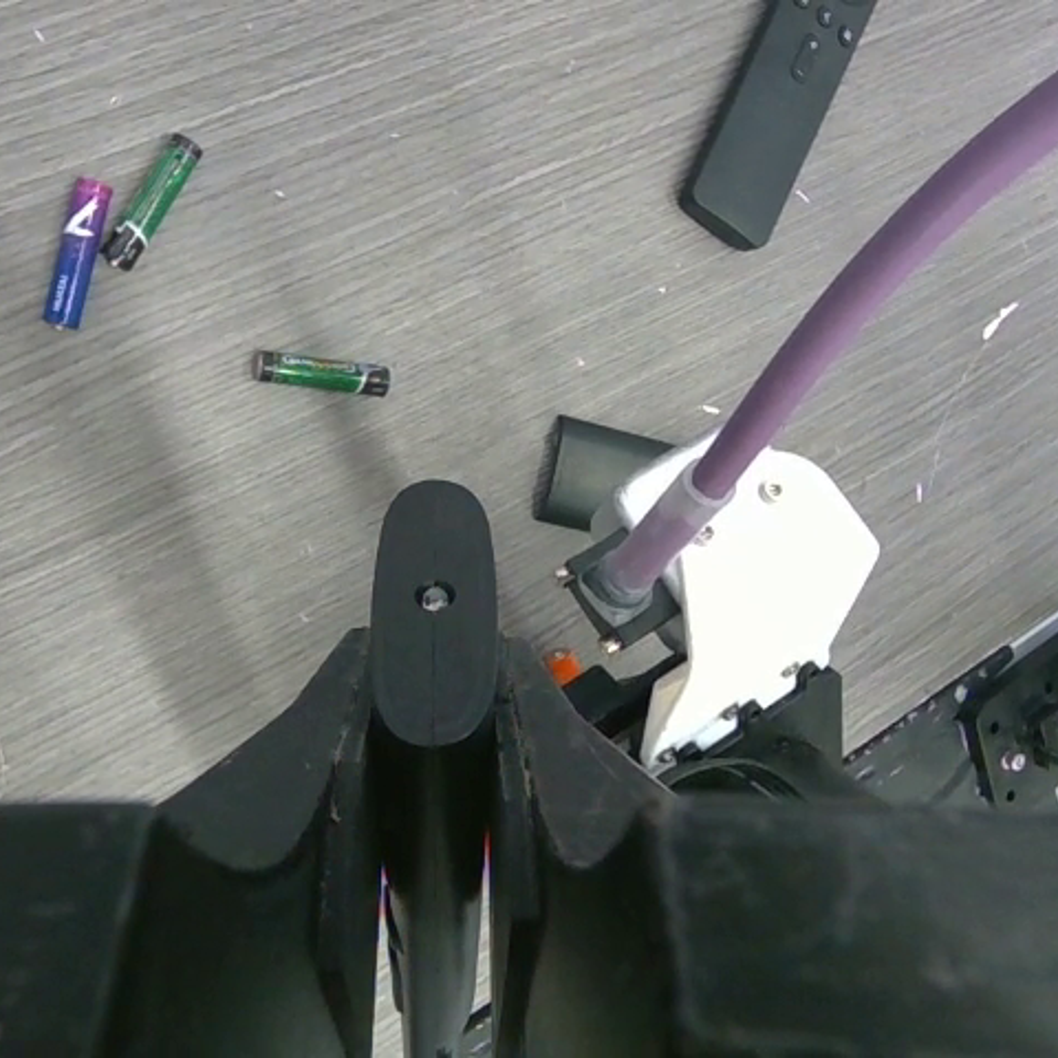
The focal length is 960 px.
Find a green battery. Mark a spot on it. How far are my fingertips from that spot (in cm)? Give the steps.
Where the fingertips would meet: pixel (426, 649), depth: about 14.9 cm
Green battery: pixel (139, 221), depth: about 27.8 cm
Forward = object depth - fingertip depth = 27.8 - 14.9 = 12.9 cm
Right of the fingertips: about -8.7 cm
Down from the fingertips: about -10.9 cm
Straight-line distance = sqrt(forward^2 + right^2 + down^2) = sqrt(12.9^2 + (-8.7)^2 + (-10.9)^2) = 19.0 cm
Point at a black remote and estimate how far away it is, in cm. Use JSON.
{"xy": [794, 65], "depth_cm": 35.8}
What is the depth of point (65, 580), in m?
0.29
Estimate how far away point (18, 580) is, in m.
0.28
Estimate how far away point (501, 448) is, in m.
0.34
